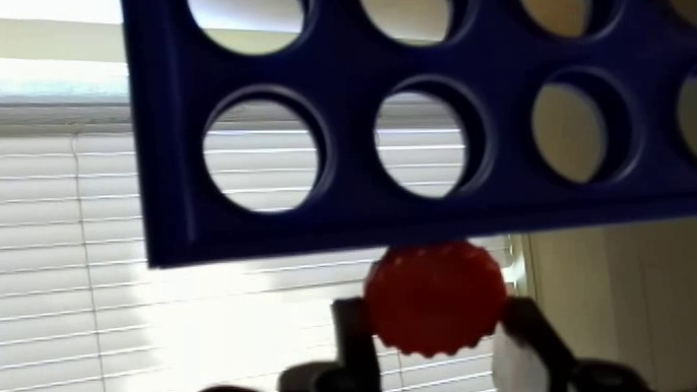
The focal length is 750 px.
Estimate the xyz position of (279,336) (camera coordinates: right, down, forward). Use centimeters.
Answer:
(-7.3, 14.9, 77.5)

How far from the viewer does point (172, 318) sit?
722 millimetres

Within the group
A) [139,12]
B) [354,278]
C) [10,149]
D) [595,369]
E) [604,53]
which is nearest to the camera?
[595,369]

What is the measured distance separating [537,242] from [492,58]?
0.730 m

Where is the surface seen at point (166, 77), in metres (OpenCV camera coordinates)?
(-0.037, -0.024, 0.152)

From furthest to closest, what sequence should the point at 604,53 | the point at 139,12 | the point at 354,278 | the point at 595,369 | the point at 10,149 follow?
the point at 354,278 → the point at 10,149 → the point at 604,53 → the point at 139,12 → the point at 595,369

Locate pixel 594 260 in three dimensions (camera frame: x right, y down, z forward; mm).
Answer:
(292, 78, 905)

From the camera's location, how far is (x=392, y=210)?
0.534 ft

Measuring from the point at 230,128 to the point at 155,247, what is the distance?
0.637 meters

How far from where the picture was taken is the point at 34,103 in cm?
69.2

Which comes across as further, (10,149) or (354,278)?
(354,278)

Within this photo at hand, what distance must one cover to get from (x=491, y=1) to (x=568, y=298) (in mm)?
764

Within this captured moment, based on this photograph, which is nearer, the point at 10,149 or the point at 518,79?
the point at 518,79

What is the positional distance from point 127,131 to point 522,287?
0.472 meters

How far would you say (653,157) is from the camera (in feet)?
0.578

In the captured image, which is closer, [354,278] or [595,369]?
[595,369]

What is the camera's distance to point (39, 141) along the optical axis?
68.7 centimetres

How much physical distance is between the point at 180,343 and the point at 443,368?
308 mm

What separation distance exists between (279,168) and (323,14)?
635 mm

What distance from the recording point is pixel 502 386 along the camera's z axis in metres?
0.166

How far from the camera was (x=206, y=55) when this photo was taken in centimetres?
15.5

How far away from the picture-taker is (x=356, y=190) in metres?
0.162

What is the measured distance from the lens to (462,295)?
0.523 feet
